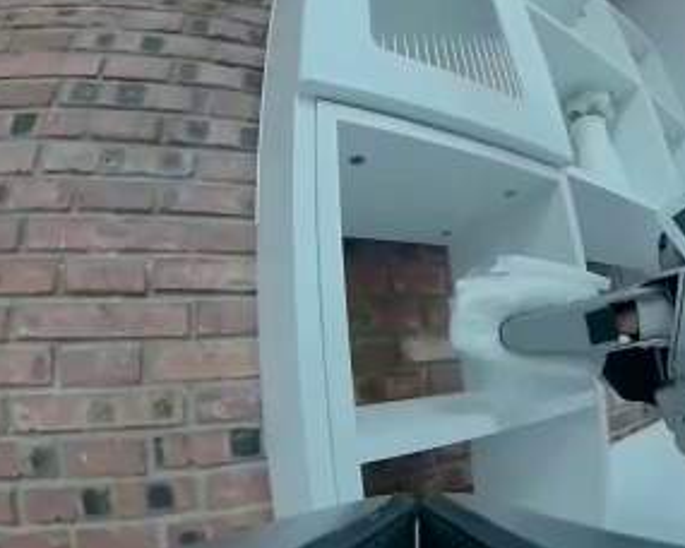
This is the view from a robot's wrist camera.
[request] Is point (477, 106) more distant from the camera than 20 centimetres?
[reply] Yes.
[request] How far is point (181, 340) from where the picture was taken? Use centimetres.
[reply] ~47.2 centimetres.
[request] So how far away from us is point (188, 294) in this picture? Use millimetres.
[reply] ~491 millimetres.
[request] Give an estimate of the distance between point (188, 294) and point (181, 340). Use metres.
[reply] ~0.062 metres.
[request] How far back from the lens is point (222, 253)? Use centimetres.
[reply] ~52.1 centimetres.
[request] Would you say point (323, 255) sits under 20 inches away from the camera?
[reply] Yes.
